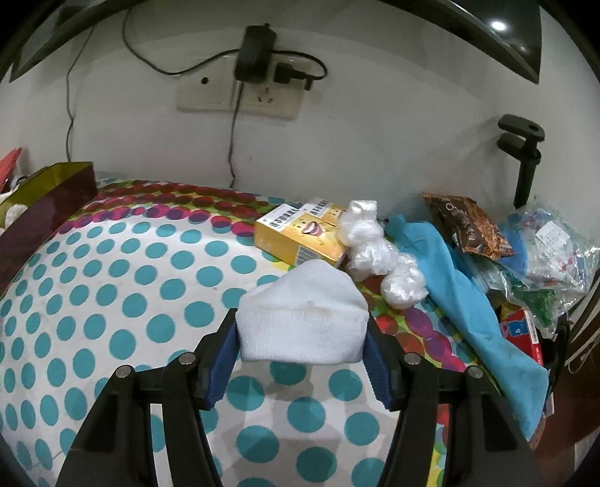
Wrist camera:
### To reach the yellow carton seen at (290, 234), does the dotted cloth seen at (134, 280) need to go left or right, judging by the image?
right

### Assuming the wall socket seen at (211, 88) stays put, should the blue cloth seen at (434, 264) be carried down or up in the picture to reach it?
up

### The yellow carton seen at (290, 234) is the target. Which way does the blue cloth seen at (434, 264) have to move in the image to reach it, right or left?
left

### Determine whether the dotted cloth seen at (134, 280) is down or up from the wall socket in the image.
down

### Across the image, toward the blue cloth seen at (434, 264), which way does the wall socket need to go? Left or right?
right

